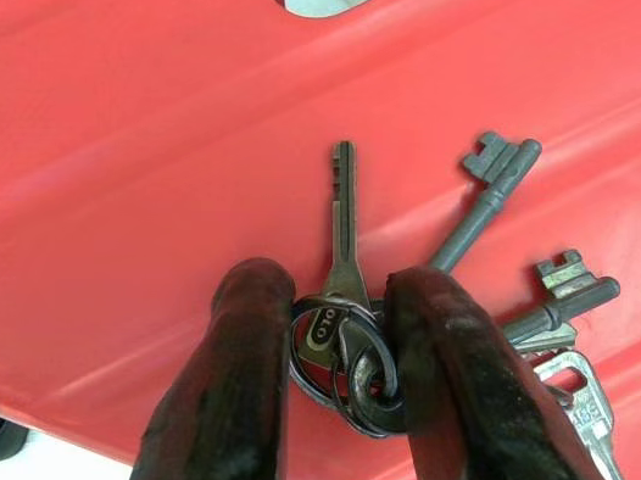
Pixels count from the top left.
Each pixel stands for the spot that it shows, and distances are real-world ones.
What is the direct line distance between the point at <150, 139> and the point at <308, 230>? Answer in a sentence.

Going straight from the point at <150, 139> to the point at <308, 230> covers 4.3cm.

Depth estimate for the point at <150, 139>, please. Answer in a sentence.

The image puts the point at <150, 139> at a depth of 11.6cm.

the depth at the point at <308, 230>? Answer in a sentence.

Looking through the camera, the point at <308, 230> is about 11.5cm away.

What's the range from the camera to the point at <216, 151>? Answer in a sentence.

The point at <216, 151> is at a depth of 11.7cm.

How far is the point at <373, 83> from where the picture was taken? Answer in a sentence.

The image puts the point at <373, 83> at a depth of 12.0cm.

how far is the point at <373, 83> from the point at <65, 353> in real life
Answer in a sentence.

The Euclidean distance from the point at <65, 353> to the point at <373, 83> measures 9.5cm.

